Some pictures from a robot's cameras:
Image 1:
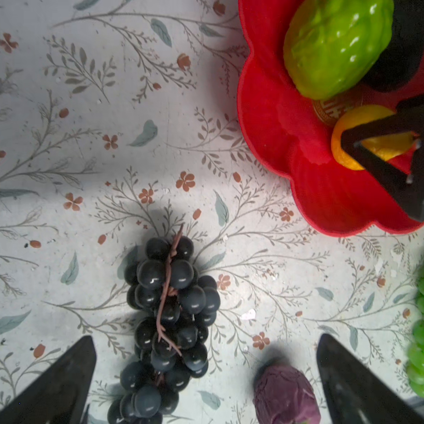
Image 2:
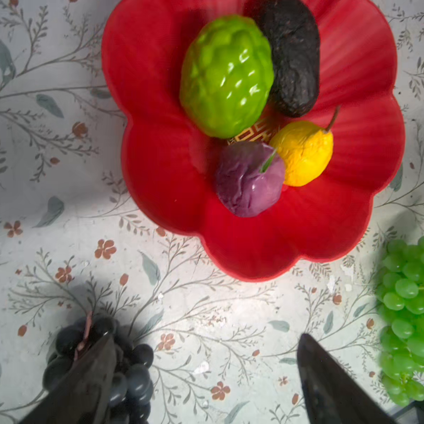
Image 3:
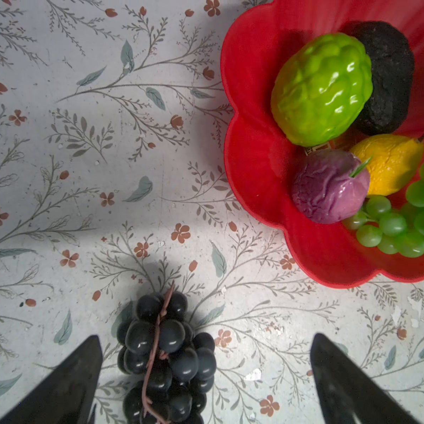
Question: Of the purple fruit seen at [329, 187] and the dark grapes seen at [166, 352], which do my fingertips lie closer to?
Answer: dark grapes

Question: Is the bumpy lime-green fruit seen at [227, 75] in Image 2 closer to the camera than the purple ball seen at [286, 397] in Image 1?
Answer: yes

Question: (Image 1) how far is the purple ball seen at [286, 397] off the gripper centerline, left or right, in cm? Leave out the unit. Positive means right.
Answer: +7.3

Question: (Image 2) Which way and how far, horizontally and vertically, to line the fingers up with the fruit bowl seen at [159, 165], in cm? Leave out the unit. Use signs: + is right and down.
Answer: (-3.3, -3.6)

